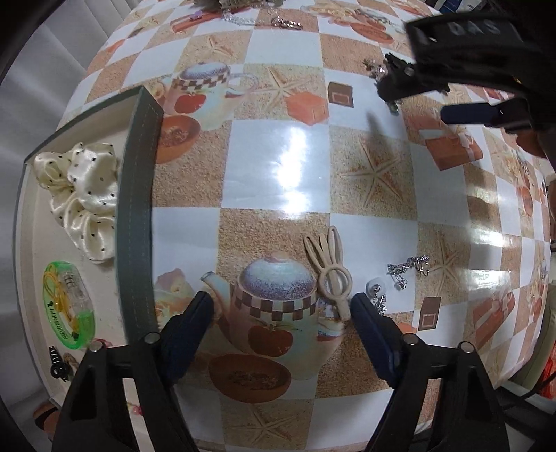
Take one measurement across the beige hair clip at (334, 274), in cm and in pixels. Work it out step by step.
Real span ~ 1.9 cm
Edges: (317, 280), (347, 270)
Apparent span = sqrt((347 - 317)**2 + (280 - 270)**2) = 32 px
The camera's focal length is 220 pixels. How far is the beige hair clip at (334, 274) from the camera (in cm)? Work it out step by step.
Depth = focal length * real span / apparent span = 220 * 1.9 / 32 = 13.1 cm
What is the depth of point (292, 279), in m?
0.124
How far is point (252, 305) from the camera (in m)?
0.122
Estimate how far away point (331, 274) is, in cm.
12.4
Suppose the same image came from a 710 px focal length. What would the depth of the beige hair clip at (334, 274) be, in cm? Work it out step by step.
Depth = focal length * real span / apparent span = 710 * 1.9 / 32 = 42.2 cm
